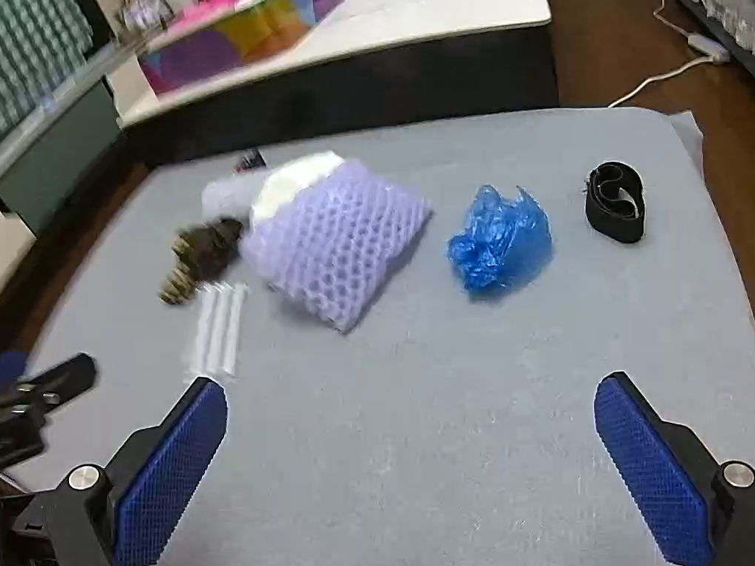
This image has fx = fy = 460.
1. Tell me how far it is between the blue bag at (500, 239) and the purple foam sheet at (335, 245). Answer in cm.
11.5cm.
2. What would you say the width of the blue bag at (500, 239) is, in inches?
3.0in.
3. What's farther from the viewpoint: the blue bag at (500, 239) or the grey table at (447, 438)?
The blue bag.
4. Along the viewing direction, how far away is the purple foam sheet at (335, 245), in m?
0.321m.
